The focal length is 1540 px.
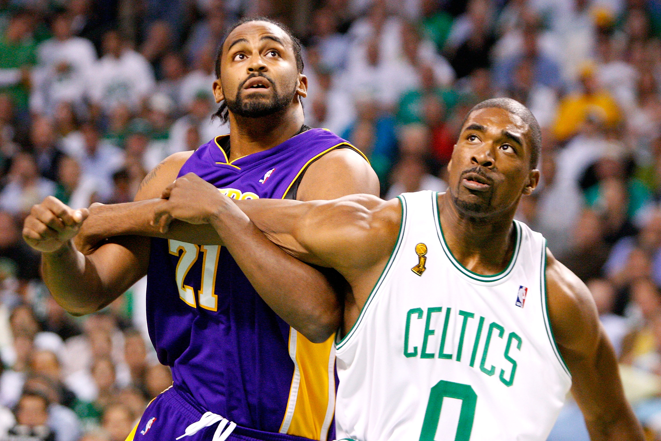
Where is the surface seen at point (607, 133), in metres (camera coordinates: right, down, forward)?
(2.42, -0.76, 13.51)

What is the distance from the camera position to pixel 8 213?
14.1 m

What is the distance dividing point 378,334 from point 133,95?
1332 centimetres

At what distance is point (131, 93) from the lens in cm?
1766

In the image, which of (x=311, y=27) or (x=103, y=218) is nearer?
(x=103, y=218)

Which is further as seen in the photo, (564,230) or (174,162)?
(564,230)

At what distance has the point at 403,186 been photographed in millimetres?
13086

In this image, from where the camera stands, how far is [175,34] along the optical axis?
19797 millimetres

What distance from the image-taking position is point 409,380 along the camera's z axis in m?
4.67

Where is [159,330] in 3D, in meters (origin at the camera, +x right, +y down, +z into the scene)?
(-0.61, 0.40, 5.56)

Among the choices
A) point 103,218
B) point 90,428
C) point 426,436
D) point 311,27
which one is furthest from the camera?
point 311,27

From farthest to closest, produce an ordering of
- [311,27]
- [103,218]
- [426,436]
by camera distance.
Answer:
[311,27] > [103,218] > [426,436]

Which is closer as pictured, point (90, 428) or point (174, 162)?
point (174, 162)

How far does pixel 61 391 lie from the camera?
37.0 ft

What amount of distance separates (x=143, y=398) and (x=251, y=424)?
582 cm

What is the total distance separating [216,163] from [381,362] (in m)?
1.28

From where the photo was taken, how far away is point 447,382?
4.67 metres

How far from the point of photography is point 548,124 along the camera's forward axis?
14547 millimetres

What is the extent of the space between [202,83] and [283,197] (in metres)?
12.5

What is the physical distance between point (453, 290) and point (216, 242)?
82 centimetres

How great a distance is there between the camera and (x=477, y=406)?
184 inches

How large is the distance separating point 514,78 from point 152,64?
17.2ft

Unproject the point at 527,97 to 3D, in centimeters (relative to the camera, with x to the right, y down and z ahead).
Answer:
(189, -118, 1484)
